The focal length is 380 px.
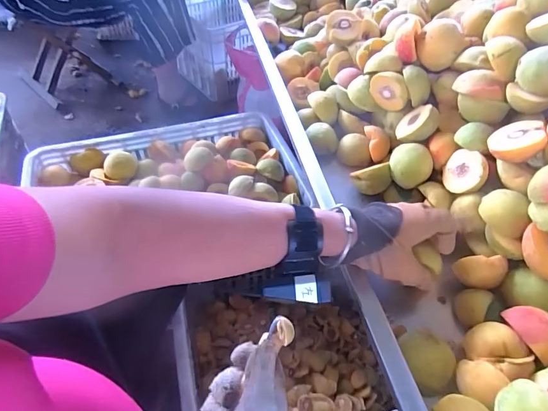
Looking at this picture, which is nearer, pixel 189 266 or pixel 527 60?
pixel 189 266

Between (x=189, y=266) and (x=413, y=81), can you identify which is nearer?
(x=189, y=266)

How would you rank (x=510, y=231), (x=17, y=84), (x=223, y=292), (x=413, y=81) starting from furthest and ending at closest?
1. (x=17, y=84)
2. (x=223, y=292)
3. (x=413, y=81)
4. (x=510, y=231)

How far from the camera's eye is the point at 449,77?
1.741 ft

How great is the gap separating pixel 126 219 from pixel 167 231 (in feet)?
0.108

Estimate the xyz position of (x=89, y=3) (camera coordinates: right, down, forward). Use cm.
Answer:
(-52.1, -57.3, 110.2)

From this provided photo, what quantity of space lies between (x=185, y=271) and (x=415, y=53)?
0.460 m

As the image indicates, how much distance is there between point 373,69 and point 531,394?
0.457 metres

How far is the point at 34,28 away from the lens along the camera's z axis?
1314mm

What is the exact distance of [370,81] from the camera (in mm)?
570

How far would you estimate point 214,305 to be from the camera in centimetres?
79.2

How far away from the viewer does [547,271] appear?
393 mm

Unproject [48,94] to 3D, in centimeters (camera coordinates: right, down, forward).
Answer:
(-82.6, -40.9, 143.8)

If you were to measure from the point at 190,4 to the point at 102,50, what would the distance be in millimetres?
451

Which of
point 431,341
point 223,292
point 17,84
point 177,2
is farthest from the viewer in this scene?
point 17,84

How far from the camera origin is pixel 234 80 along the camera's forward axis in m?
1.373

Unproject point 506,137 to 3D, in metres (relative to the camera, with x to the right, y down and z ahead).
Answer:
(0.273, -0.080, 0.433)

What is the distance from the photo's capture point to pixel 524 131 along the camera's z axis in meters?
0.424

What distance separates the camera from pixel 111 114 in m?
1.429

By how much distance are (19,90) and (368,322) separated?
160.6 centimetres

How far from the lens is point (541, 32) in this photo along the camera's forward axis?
0.465m

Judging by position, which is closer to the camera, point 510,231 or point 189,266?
point 189,266

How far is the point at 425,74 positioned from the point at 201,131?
1.717ft
